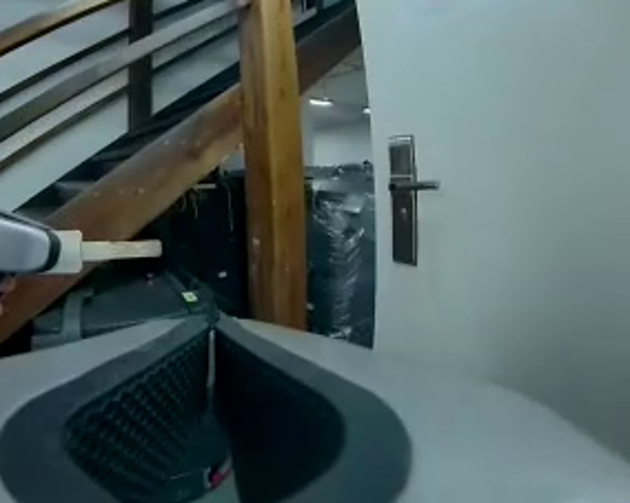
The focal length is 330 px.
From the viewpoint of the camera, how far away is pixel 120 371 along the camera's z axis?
2.80 inches

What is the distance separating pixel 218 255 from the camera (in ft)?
5.49

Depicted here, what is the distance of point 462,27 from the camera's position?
2.251ft

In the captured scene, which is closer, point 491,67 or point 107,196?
point 491,67

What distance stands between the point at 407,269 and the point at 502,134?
421 millimetres

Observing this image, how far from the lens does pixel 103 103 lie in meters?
1.80

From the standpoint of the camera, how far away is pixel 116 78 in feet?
6.01

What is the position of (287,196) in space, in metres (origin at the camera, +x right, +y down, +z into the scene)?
(-0.092, -0.188, 1.151)

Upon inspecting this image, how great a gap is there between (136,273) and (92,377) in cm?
120.5

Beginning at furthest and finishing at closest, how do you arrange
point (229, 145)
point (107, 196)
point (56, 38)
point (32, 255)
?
point (56, 38) > point (229, 145) > point (107, 196) > point (32, 255)

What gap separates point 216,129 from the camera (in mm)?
1069

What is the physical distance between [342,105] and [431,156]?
3.81 meters

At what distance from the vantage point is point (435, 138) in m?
0.82

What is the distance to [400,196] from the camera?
3.027ft

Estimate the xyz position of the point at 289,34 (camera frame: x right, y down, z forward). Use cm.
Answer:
(-6.0, -78.6, 106.4)

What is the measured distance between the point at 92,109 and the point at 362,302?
206.3cm

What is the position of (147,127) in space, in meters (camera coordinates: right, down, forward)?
(-1.018, -0.741, 1.780)

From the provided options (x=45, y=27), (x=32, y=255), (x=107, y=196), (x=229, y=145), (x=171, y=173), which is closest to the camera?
(x=32, y=255)

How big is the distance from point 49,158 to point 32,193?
25.9cm

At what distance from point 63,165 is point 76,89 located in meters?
1.45

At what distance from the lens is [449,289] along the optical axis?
34.80 inches

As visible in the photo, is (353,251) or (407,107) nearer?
(407,107)
